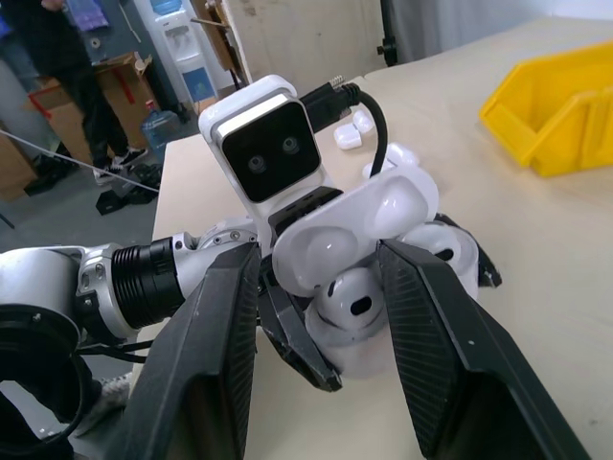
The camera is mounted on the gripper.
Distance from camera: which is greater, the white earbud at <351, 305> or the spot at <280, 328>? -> spot at <280, 328>
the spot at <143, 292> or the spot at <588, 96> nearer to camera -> spot at <143, 292>
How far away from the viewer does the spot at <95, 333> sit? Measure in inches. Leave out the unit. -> 9.9
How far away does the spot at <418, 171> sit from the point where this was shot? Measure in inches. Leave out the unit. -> 4.5
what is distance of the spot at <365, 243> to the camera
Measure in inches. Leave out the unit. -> 4.5
